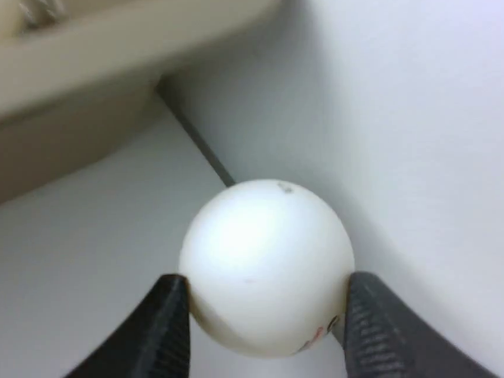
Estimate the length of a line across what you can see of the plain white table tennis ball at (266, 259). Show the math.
Physical size ≈ 3.8 cm
Opposite edges: (245, 354), (285, 182)
Size in pixels = √((285 - 245)² + (354 - 182)²) = 177 px
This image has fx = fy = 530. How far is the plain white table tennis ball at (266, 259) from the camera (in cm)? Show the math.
Distance = focal length × physical size / size in pixels = 530 × 3.8 / 177 = 11.4 cm
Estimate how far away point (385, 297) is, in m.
0.102
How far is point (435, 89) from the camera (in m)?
0.132
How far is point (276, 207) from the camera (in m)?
0.114
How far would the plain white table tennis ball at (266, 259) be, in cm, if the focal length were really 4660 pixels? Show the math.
Distance = focal length × physical size / size in pixels = 4660 × 3.8 / 177 = 100.0 cm
